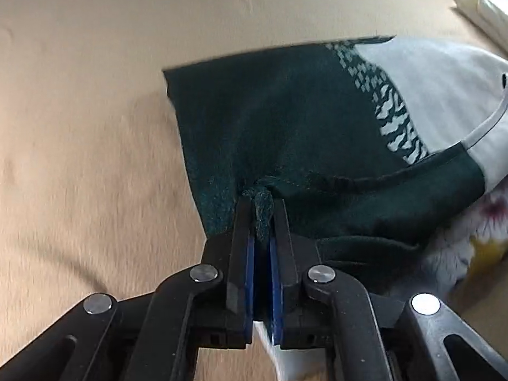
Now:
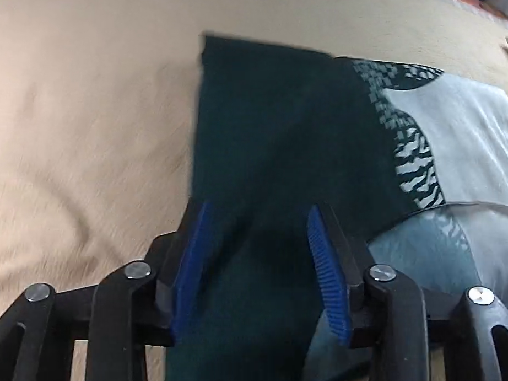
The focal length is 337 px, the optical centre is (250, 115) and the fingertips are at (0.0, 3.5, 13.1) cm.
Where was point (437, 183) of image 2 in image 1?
[417, 138]
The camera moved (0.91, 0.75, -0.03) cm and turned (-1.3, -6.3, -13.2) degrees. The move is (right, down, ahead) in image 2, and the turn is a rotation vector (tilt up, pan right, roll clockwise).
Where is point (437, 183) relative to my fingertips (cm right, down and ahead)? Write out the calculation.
In image 1: (417, 138)
Lens distortion: too large to triangulate
Depth by eye ≈ 18.6 cm
Right of the camera ≈ 11.8 cm
Down from the camera ≈ 4.3 cm
Offset = (right, down, depth) − fingertips = (11.8, 4.3, 18.6) − (0.0, 3.5, 13.1) = (11.8, 0.8, 5.5) cm
Would the fingertips close on that exact spot? no
